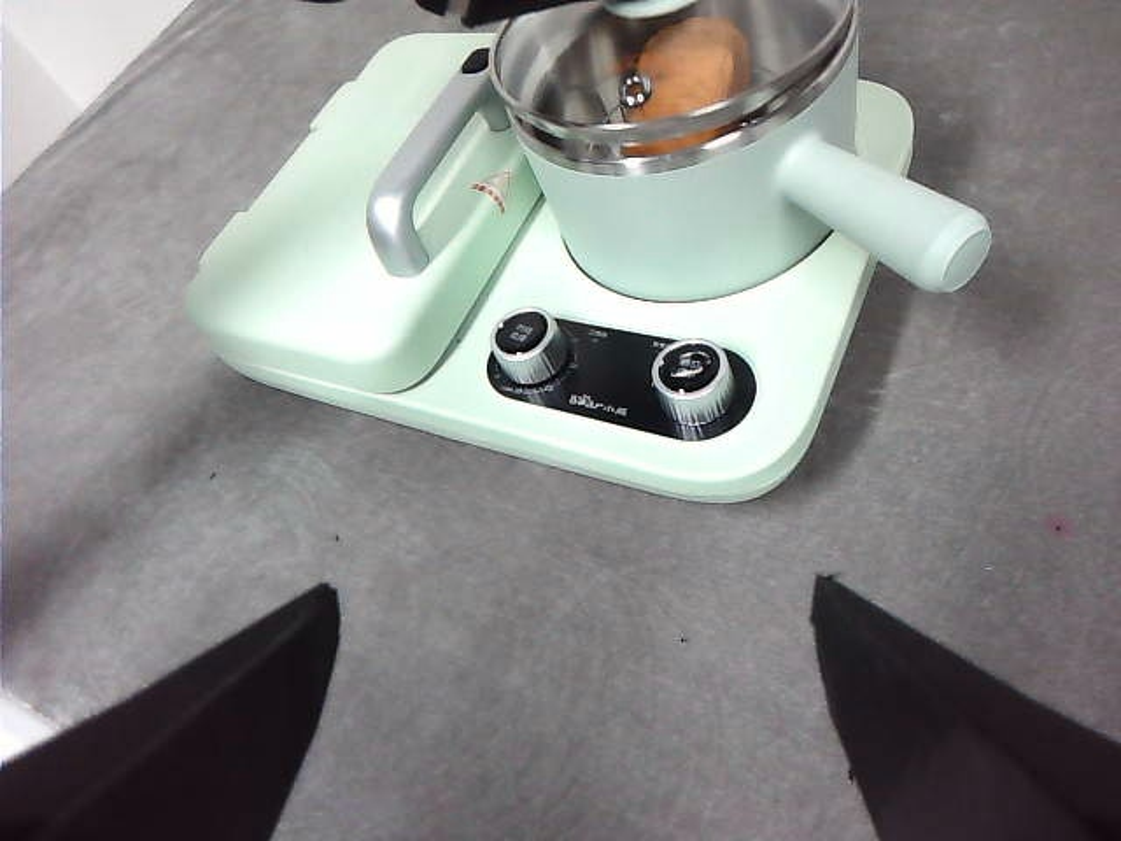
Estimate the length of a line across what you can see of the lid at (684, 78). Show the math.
Physical span ≈ 13.3 cm
Endpoints: (496, 82), (804, 77)
Apparent span = √((804 - 496)² + (82 - 77)²) = 308 px
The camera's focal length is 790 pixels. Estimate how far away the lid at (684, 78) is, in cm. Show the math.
Distance from the camera = focal length × physical span / apparent span = 790 × 13.3 / 308 = 34.1 cm
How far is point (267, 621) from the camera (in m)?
0.107
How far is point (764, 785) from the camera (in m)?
0.308
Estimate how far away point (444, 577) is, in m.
0.400
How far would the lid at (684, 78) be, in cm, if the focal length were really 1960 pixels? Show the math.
Distance from the camera = focal length × physical span / apparent span = 1960 × 13.3 / 308 = 84.6 cm
